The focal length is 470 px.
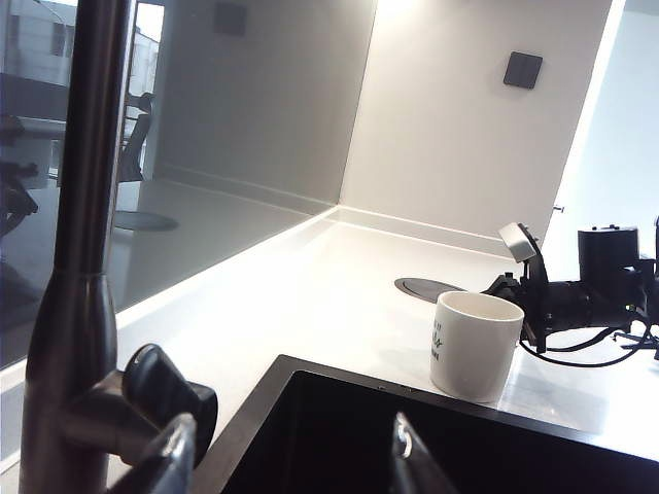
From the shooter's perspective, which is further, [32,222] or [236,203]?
[236,203]

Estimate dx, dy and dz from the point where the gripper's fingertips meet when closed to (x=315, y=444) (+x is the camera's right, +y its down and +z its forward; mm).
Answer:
(-13, 160, 377)

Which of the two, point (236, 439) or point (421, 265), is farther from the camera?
point (421, 265)

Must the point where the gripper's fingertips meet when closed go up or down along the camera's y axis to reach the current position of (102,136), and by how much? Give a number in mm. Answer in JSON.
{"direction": "up", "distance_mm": 89}

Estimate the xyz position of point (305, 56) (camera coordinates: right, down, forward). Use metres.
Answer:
(-0.056, -0.326, 0.796)

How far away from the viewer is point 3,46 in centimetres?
25.4

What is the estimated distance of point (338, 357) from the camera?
0.518 meters

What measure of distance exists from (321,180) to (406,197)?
1.190 ft

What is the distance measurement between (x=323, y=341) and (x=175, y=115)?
0.969ft

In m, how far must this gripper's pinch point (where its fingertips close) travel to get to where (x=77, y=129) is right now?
0.181

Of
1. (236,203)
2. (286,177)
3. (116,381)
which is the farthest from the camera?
(286,177)

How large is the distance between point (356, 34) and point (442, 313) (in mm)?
893

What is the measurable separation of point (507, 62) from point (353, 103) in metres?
0.432

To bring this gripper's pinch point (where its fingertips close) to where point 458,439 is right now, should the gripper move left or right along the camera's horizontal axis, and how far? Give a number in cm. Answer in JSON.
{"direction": "right", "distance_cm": 12.6}

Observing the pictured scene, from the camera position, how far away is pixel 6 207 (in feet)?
0.923

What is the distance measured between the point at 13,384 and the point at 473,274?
961 millimetres

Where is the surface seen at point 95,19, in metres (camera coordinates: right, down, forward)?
(-0.104, -0.098, 0.201)

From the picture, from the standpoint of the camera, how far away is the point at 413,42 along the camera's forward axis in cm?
129.5

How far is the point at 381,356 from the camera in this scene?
54.3cm

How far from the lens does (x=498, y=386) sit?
48.8 cm

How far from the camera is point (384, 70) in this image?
1.319 metres

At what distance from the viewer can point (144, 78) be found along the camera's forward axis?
1.284 feet

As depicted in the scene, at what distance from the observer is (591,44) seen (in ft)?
4.106

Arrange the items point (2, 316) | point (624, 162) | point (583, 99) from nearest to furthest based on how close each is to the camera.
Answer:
point (2, 316)
point (583, 99)
point (624, 162)

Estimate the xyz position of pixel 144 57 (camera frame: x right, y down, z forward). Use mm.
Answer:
(-159, -157, 386)

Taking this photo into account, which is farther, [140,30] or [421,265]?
[421,265]

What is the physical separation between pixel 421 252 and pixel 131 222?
36.92 inches
